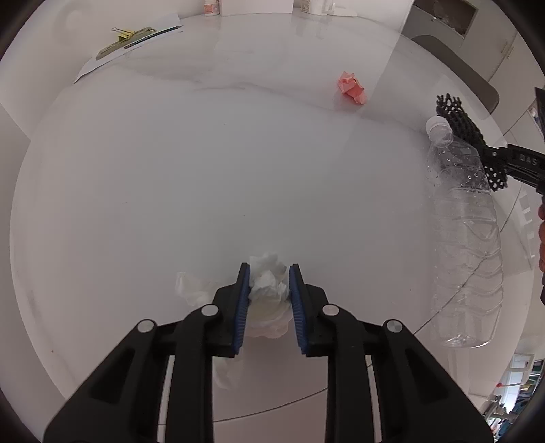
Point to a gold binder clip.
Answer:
(127, 37)

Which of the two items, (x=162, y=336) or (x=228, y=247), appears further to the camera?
(x=228, y=247)

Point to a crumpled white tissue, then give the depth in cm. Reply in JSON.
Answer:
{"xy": [267, 290], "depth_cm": 10.2}

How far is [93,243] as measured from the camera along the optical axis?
12.8 centimetres

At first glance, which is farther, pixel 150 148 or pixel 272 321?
pixel 150 148

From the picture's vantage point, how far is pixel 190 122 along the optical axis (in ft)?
0.565

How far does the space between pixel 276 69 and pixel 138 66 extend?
0.770ft

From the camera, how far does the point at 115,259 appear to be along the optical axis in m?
0.126

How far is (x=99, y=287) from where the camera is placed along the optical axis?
117 mm

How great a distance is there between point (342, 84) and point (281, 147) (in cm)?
12.5

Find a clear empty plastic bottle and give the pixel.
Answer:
(467, 232)

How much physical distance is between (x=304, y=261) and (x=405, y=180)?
0.418 feet

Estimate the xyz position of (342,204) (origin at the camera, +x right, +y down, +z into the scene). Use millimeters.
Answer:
(56, -13, 150)

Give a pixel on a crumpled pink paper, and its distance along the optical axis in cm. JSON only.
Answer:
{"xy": [352, 88], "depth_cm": 18.6}

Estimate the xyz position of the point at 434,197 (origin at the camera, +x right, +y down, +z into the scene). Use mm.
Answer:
(167, -25, 160)

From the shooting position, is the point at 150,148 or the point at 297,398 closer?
the point at 297,398

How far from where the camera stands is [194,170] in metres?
0.154

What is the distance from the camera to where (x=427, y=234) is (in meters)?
0.146

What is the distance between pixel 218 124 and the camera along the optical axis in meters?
0.172

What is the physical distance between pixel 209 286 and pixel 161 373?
0.073 metres

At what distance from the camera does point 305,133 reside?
0.173 meters

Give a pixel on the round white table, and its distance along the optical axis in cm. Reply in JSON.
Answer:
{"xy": [170, 170], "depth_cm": 15.3}
